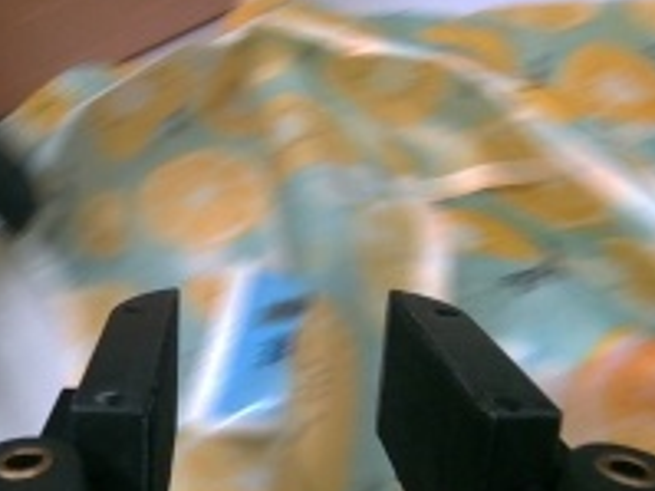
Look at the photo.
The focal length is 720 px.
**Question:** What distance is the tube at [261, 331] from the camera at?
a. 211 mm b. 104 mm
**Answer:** a

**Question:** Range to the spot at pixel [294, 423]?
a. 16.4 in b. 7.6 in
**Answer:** b

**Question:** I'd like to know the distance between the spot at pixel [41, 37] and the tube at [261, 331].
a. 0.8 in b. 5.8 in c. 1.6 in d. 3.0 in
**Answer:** b

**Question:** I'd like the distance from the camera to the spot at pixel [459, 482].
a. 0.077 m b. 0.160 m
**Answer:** a

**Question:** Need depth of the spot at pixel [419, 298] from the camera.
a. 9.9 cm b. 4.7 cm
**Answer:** a

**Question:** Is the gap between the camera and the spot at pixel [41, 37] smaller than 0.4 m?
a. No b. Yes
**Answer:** b

